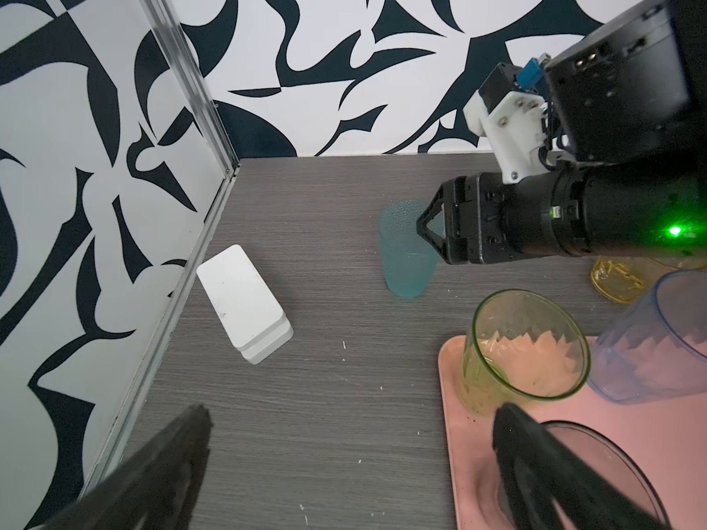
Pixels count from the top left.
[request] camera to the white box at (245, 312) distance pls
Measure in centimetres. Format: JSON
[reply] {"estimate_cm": 36.5}
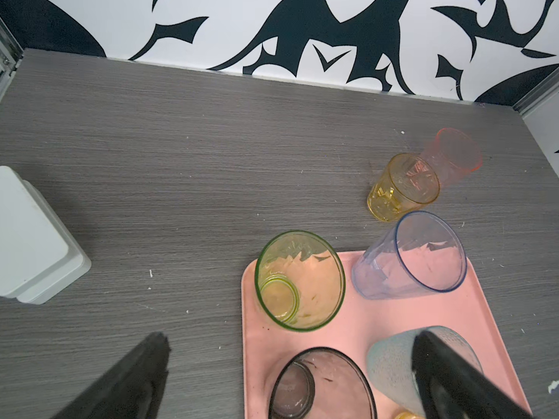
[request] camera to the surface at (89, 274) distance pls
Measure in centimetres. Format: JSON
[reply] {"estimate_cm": 33.1}
